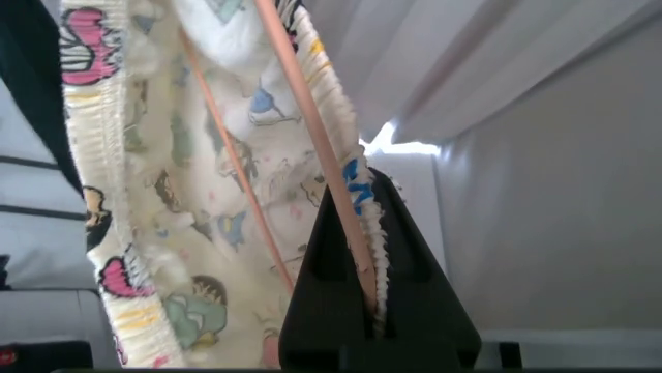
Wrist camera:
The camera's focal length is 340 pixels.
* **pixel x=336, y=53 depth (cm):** 91.8
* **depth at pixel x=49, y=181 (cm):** 95.7
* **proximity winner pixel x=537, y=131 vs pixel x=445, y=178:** pixel x=537, y=131
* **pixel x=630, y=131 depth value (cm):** 79.0
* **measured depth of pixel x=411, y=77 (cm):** 99.6
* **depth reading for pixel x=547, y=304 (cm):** 88.6
